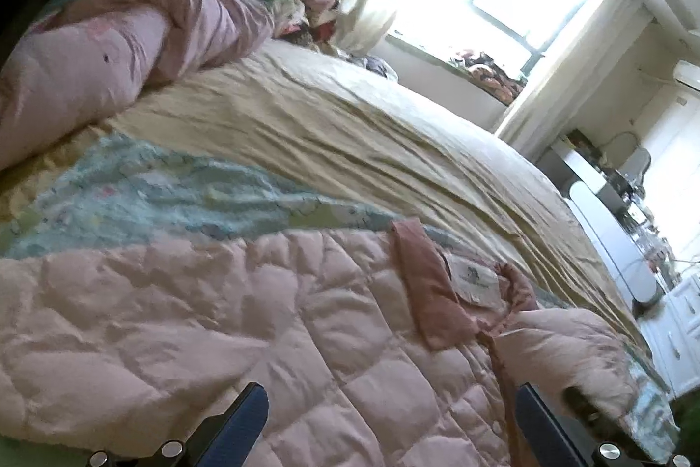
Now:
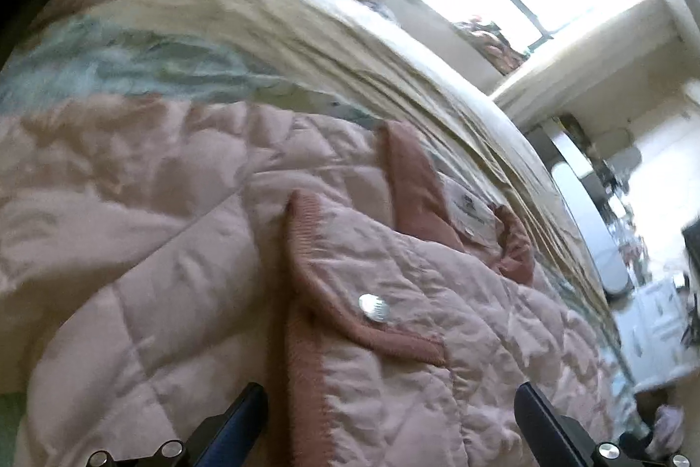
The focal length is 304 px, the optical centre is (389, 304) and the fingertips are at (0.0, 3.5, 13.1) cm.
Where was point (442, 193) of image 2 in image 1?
[447, 276]
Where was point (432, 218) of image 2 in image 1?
[441, 302]
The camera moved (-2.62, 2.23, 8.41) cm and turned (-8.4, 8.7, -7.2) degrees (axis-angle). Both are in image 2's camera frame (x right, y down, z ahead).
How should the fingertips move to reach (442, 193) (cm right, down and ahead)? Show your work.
In image 1: (447, 276)
Lens distortion: too large to triangulate
Depth by eye ≈ 24.9 cm
Right of the camera ≈ 4.6 cm
Down from the camera ≈ -9.6 cm
Offset = (right, down, depth) - fingertips = (4.6, -9.6, 24.9) - (0.0, 3.5, 13.1) = (4.6, -13.1, 11.8) cm
Is that point where the fingertips would close? no
